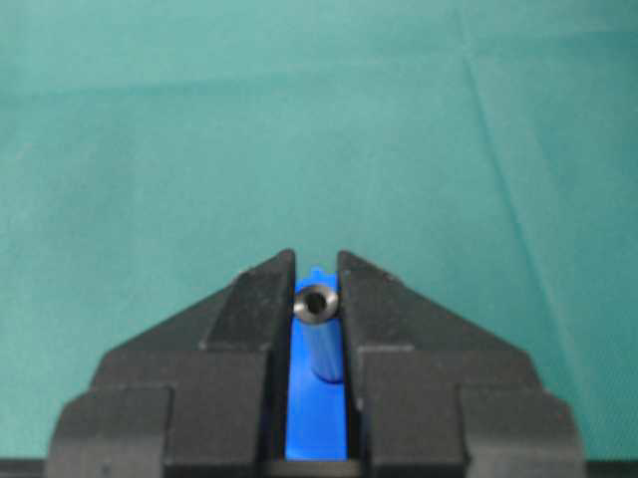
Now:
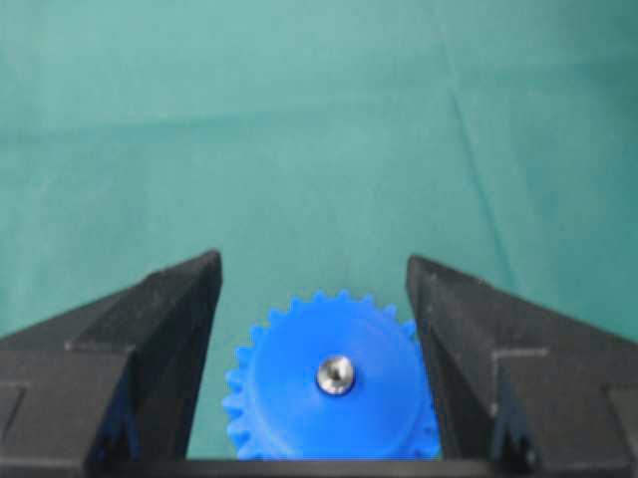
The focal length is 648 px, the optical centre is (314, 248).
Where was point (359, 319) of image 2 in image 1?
hidden
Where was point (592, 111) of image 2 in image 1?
[616, 82]
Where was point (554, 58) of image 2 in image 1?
[575, 26]
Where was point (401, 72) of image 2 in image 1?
[410, 37]
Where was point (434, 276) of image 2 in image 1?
on the gripper
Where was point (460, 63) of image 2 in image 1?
[474, 29]
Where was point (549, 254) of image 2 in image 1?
[569, 234]
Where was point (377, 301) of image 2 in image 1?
hidden
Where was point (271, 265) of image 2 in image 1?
[267, 240]
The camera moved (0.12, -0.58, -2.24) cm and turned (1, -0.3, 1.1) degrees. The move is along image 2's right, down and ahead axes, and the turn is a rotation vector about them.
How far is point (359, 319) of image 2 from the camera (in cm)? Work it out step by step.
Match in image 1: hidden, so can't triangulate
Depth ≈ 22.6 cm
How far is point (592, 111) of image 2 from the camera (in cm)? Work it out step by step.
Match in image 1: (616, 82)
Lens distortion: small
Without the rotation = (616, 82) rotated by (-1, 0.3, -1.1) degrees = (616, 88)
Shift in x = 616 − 592 = 24 px
Pixels from centre = 616 − 314 = 302 px
Depth = (focal length × move right − pixels from centre × move ahead) / shift = (648 × 0.12 − 302 × (-2.24)) / 24 = (77.76 − (-676.48)) / 24 = 754.24 / 24 = 31.4 cm
